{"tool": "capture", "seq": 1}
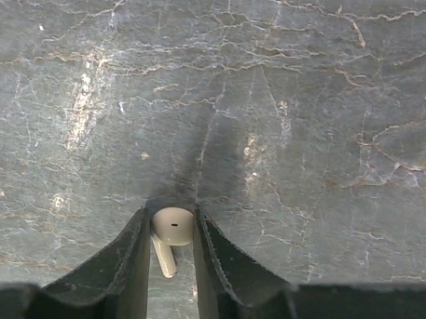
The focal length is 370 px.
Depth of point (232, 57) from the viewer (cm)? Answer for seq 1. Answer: Roughly 13.9 centimeters.
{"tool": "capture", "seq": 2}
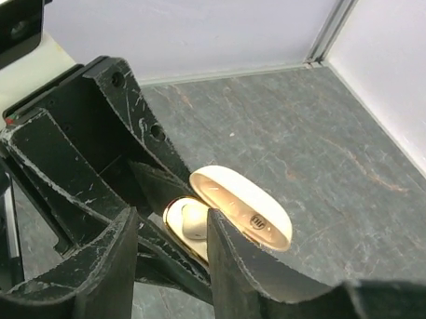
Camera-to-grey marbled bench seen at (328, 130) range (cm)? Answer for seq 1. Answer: 14.7 centimeters or so.
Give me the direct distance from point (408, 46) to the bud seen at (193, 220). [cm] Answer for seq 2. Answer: I get 72.9 centimeters.
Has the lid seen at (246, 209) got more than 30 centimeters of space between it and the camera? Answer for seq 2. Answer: No
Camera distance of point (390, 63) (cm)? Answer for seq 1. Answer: Approximately 14.3 centimeters.
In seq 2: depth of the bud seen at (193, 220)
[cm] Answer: Around 16.3 centimeters.
